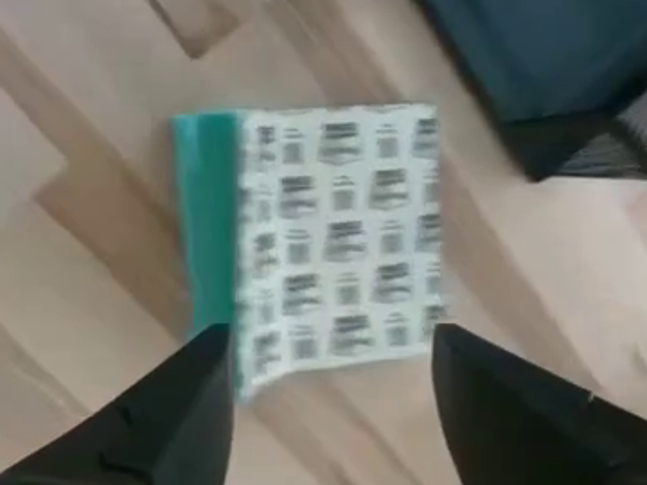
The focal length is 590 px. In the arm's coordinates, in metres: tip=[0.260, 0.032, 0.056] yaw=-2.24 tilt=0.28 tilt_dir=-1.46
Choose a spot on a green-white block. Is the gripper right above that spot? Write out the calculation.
Green-white block: pixel (322, 225)
Where the gripper would land: (279, 274)
Error right in the picture ~ 0.014 m
Error up in the picture ~ 0.014 m
Picture right, in the arm's axes = (cos(yaw), sin(yaw)) = (cos(-2.24), sin(-2.24)) = (-0.620, -0.784)
Picture up, in the arm's axes = (-sin(yaw), cos(yaw)) = (0.784, -0.620)
Move = error right * picture right + error up * picture up = 0.014 * (-0.620, -0.784) + 0.014 * (0.784, -0.620) = (0.002, -0.020) m
Goal = tip + move = (0.260, 0.032) + (0.002, -0.020) = (0.262, 0.012) m
Distance to move = sqrt(0.002**2 + (-0.020)**2) = 0.02010 m
Lined up (within 0.02 m)? 0.02010 >= 0.02, so no
